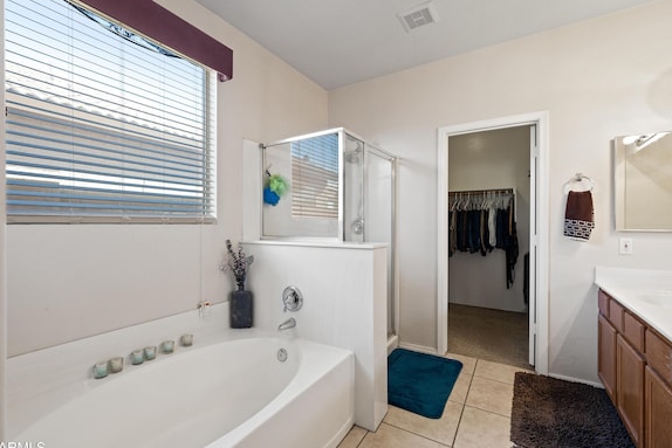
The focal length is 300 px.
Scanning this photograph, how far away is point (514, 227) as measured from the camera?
403 cm

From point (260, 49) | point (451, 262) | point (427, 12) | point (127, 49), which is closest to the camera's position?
point (127, 49)

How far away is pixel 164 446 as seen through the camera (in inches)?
60.1

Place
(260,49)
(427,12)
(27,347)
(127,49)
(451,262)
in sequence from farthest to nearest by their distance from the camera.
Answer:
(451,262) → (260,49) → (427,12) → (127,49) → (27,347)

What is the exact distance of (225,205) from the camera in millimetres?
2192

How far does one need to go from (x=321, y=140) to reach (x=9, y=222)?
1.73 meters

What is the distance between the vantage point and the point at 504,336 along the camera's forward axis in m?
3.21

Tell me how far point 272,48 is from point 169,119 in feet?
3.85

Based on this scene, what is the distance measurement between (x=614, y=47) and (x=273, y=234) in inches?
112

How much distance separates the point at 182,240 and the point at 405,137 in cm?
217

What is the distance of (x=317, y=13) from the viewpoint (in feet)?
6.93

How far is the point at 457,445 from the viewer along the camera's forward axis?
165cm

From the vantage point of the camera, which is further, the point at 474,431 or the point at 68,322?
the point at 474,431

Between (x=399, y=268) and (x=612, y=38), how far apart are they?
2.37 m

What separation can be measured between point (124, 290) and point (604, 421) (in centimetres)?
289

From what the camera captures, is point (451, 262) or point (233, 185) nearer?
point (233, 185)

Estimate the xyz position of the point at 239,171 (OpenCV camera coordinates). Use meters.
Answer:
(-0.74, -0.41, 2.29)

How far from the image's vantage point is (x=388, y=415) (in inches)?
75.3

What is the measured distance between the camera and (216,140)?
2122 millimetres

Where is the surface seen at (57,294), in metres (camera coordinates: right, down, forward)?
(-1.33, 0.33, 1.43)

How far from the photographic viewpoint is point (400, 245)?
2952 mm

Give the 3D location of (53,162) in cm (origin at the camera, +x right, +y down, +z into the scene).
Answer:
(-135, -30, 141)

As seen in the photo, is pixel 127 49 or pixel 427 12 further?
pixel 427 12
